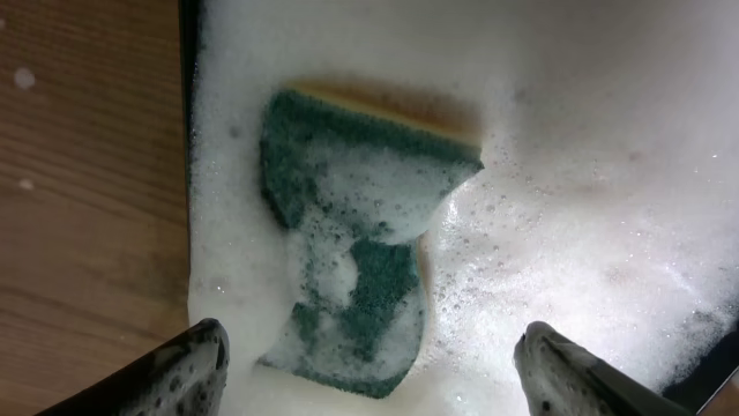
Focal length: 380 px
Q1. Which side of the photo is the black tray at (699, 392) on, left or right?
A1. right

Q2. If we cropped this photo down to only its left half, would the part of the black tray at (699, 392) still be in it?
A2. no

